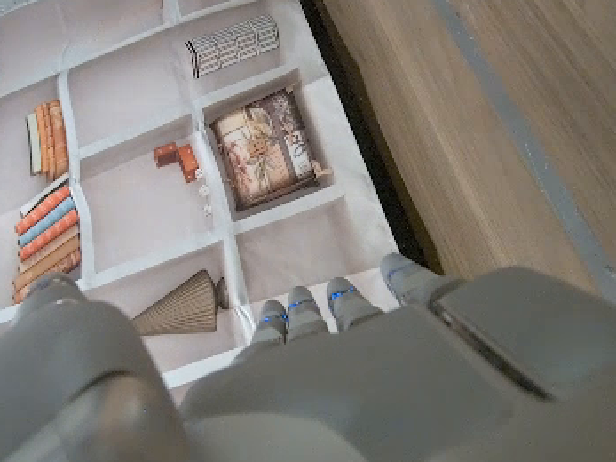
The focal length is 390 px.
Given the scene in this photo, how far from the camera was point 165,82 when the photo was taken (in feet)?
1.887

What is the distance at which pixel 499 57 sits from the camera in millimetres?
280

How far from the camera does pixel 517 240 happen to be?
0.330 meters

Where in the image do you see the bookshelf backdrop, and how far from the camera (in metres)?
(109,173), 0.536 metres

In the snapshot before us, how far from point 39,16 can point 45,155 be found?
11.41 inches

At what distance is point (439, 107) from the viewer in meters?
0.380

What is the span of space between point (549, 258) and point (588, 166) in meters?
0.076

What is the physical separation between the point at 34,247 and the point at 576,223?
605 mm

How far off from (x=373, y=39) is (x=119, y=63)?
0.402 m

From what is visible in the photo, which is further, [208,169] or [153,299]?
[208,169]

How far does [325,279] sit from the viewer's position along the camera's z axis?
18.33 inches

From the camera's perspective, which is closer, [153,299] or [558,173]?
[558,173]

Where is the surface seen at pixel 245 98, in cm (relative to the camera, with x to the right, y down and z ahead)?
(-9.1, -17.1, 55.3)

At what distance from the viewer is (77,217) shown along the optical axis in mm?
523

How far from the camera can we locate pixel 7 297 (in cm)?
48.5

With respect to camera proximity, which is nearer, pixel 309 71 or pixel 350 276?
pixel 350 276

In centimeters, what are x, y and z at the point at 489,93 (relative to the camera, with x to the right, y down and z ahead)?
(11.8, -8.6, 30.3)

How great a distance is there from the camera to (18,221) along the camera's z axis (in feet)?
1.707
